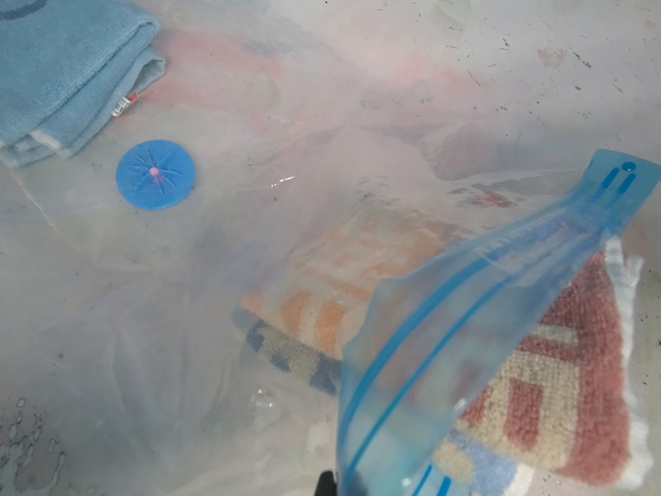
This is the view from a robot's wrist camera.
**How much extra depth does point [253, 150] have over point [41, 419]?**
approx. 7.4 centimetres

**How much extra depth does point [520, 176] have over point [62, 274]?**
approx. 5.6 centimetres

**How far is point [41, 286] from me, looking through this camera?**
approx. 22.5 centimetres

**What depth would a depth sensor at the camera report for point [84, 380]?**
approx. 20.7 centimetres

